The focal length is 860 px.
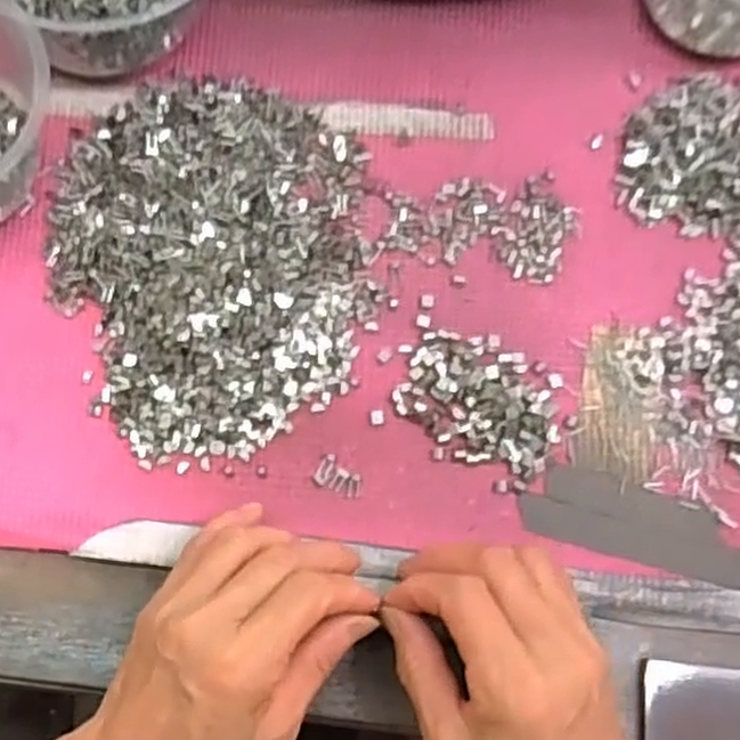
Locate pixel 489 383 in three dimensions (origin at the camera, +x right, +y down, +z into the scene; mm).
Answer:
(51, 10, 418)

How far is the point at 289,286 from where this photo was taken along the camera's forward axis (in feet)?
1.380

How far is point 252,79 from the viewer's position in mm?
464

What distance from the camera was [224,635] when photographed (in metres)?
0.294

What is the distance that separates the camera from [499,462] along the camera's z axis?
40.7 cm

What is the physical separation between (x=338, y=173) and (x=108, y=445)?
17.4 cm

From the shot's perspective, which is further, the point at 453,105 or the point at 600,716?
the point at 453,105

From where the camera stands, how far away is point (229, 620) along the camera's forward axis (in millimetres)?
301

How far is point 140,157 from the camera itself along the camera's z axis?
17.13 inches

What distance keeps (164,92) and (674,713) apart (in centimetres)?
37.6

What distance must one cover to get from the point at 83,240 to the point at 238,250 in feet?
0.241

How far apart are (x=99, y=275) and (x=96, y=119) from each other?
0.089 meters

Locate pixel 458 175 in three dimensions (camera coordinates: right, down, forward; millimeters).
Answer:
(38, -88, 463)

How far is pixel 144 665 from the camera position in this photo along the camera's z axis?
30.4 cm

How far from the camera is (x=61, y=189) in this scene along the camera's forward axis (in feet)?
1.396

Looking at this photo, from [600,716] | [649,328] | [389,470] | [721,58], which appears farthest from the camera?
[721,58]

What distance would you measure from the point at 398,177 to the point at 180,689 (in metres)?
0.275

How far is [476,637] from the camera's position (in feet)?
0.995

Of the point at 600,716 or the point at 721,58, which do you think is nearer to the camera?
the point at 600,716

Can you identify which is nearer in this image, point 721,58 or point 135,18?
point 135,18

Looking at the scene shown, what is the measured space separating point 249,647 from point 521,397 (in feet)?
0.604

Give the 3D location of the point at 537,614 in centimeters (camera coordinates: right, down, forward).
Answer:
(6.0, 9.0, 31.6)

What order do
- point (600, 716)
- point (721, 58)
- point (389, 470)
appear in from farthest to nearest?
1. point (721, 58)
2. point (389, 470)
3. point (600, 716)
